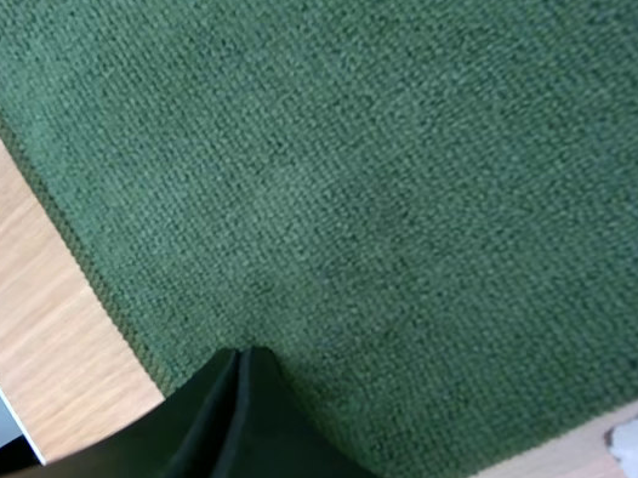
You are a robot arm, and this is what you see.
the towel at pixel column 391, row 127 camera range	10.3 cm
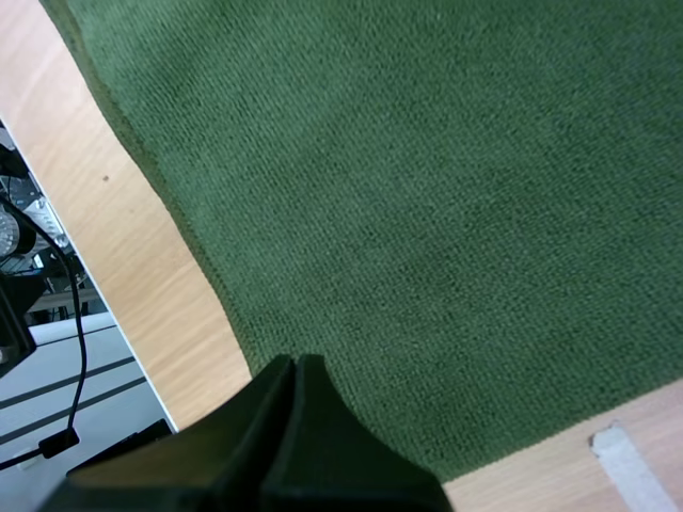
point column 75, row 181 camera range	19.0 cm
